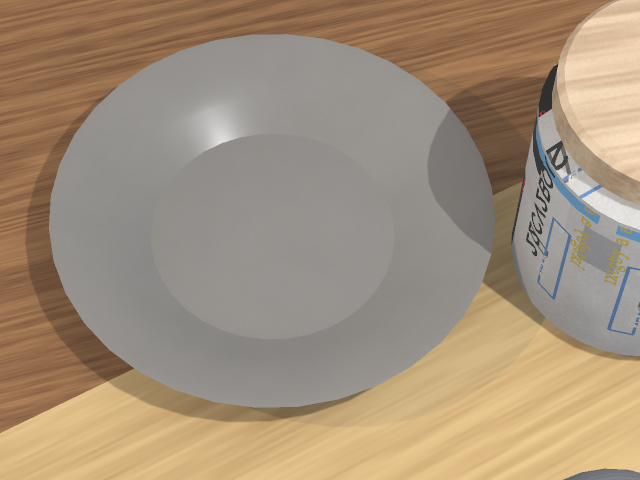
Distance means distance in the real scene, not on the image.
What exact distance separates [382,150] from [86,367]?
0.418 feet

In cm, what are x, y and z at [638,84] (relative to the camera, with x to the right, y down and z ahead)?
(9.3, -4.5, 49.5)

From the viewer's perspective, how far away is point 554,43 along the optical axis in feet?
2.064

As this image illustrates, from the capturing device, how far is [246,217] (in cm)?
58.1

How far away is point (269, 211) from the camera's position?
0.582 meters

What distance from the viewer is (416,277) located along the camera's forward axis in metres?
0.562

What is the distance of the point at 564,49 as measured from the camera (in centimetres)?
50.3

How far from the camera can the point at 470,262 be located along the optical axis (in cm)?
55.6

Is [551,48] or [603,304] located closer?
[603,304]

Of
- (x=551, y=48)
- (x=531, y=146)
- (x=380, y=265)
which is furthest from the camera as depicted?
(x=551, y=48)

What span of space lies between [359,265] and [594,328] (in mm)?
82

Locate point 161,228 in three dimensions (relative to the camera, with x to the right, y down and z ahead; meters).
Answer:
(-0.054, -0.004, 0.578)

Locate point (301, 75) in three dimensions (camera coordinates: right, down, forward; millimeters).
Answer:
(-7, -58, 601)

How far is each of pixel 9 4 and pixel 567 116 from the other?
0.242 meters

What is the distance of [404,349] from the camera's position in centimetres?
53.9

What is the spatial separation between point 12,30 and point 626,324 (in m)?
0.252

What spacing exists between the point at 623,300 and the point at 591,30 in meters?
0.084

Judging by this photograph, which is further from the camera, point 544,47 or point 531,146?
point 544,47

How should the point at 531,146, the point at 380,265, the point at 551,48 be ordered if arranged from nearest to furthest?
the point at 531,146
the point at 380,265
the point at 551,48

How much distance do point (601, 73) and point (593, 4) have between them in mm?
149

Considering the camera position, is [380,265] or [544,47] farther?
[544,47]

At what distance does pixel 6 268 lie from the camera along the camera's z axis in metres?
0.574

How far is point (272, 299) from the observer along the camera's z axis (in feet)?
1.850
